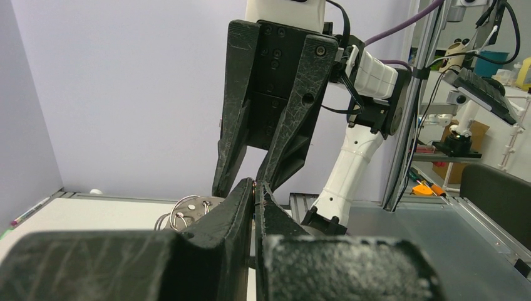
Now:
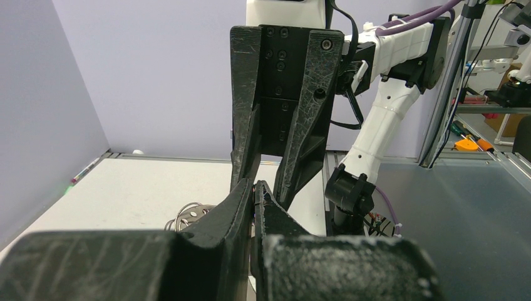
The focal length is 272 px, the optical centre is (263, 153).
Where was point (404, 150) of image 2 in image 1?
[369, 194]
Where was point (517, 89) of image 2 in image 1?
[458, 141]
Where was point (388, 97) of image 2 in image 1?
[355, 142]
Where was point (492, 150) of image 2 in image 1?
[444, 195]
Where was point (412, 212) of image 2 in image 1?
hidden
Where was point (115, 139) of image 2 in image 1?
[70, 176]
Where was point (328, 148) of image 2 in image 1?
[297, 191]
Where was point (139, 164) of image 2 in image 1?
[97, 205]
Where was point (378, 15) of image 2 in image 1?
hidden
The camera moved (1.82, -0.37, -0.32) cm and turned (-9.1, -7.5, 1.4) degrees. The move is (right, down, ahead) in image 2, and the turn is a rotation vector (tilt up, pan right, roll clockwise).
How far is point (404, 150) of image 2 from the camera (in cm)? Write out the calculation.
Same point in image 1: (369, 194)
Lens distortion: small
With the camera's turn undone = (369, 194) rotated by (9.1, 7.5, -1.4) degrees = (412, 148)
Disparity in x = 412 - 404 = 8 px, too small to triangulate
Depth by eye ≈ 80.4 cm
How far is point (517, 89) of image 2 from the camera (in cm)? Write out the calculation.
Same point in image 1: (458, 141)
Lens distortion: small
With the camera's turn undone = (458, 141) rotated by (9.1, 7.5, -1.4) degrees = (522, 87)
Disparity in x = 522 - 517 = 5 px, too small to triangulate
Depth by eye ≈ 110.0 cm
